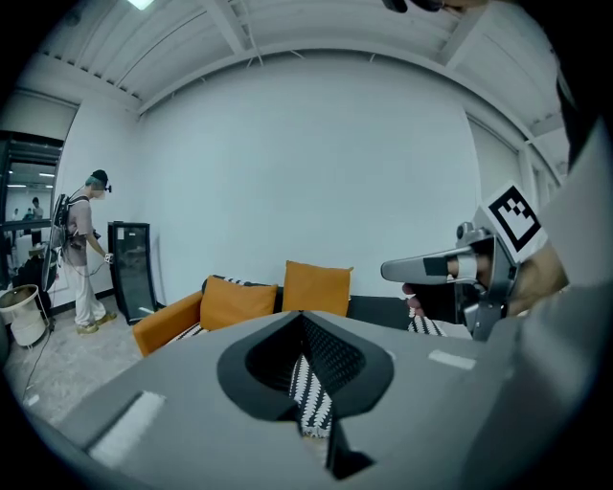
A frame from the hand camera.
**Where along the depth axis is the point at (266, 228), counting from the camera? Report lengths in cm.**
Estimated at 96.4cm.

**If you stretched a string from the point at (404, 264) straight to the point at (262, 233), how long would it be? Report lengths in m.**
They're about 0.933m apart.

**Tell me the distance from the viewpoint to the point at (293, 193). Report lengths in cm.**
The point at (293, 193) sits about 91.8cm away.

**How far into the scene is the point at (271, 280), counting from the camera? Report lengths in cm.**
Around 99.1cm.

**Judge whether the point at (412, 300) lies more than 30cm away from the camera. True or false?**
false

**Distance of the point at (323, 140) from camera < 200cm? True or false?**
true

